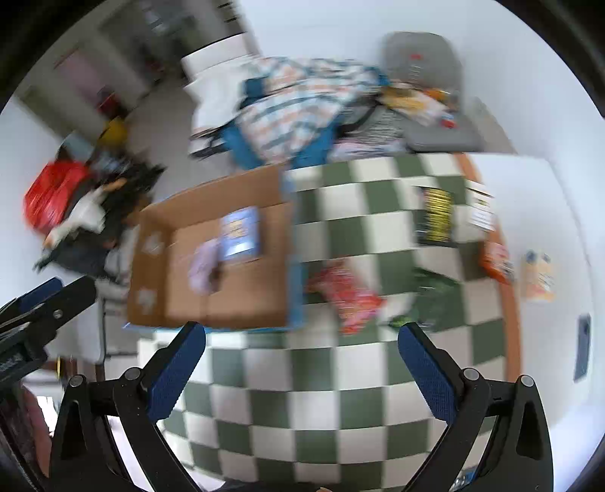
<question>Identify the one closer to the camera: the green-and-white checkered table @ [302, 397] or the mauve cloth @ [201, 265].</question>
<answer>The green-and-white checkered table.</answer>
<question>Let me know the depth of the open cardboard box @ [279, 211]. Roughly is fine.</question>
<answer>43 centimetres.</answer>
<question>What's the depth to the blue tissue pack @ [240, 234]? Roughly is fine.</question>
<answer>40 centimetres.</answer>
<question>Is it more than 2.4 centimetres from the camera to the spot at pixel [464, 400]?</question>
<answer>Yes.</answer>
<question>Work out how far the spot at pixel [487, 173] is from the camera's viewpoint. Roughly is fine.</question>
<answer>36 centimetres.</answer>
<question>Tell me the distance from the viewpoint to the spot at pixel [171, 137]. Roughly is fine.</question>
<answer>186 centimetres.</answer>
<question>How far is it from the green-and-white checkered table @ [302, 397] over to the mauve cloth @ [201, 265]? Roughly is fine.</question>
<answer>29 centimetres.</answer>
<question>How far away does the spot at pixel [415, 269] sit from the point where this was shot? Roughly is fine.</question>
<answer>33 centimetres.</answer>
